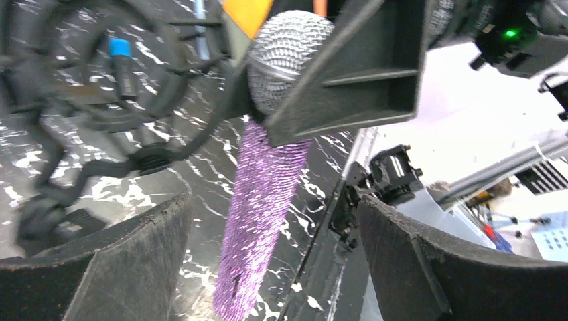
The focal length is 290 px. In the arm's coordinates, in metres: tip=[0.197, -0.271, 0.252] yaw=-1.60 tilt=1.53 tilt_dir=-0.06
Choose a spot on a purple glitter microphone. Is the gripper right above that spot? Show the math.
Purple glitter microphone: pixel (293, 35)
Spot straight below the gripper: (154, 291)
Gap right in the picture ≈ -0.025 m (as if seen from straight overhead; perspective puts the point's pixel right of the landing spot)
Gap up in the picture ≈ 0.052 m
Picture right, in the arm's axes = (cos(yaw), sin(yaw)) = (cos(-1.60), sin(-1.60)) = (-0.029, -1.000)
Picture up, in the arm's axes = (-sin(yaw), cos(yaw)) = (1.000, -0.029)
Move = gap right × picture right + gap up × picture up = -0.025 × (-0.029, -1.000) + 0.052 × (1.000, -0.029) = (0.053, 0.023) m
New position = tip + move = (0.197, -0.271) + (0.053, 0.023) = (0.250, -0.248) m
Distance to move = √(0.053² + 0.023²) = 0.058 m
Lined up (within 0.02 m)? 0.058 ≥ 0.02, so no
